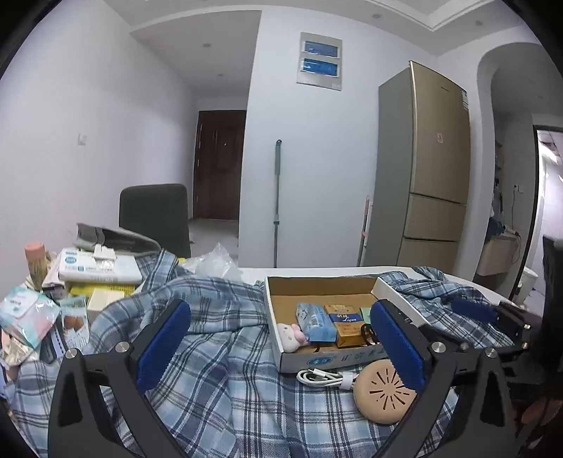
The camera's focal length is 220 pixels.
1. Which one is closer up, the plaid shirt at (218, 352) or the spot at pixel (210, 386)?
The spot at pixel (210, 386) is in front.
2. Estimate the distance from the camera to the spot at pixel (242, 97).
The spot at pixel (242, 97) sits about 346.7 cm away.
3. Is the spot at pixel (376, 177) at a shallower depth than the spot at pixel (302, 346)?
no
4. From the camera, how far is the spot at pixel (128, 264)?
Roughly 34.7 cm.
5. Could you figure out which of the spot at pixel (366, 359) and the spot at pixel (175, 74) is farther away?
The spot at pixel (175, 74).
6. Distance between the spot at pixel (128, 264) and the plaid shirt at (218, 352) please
Roughly 26.7 cm in a straight line.
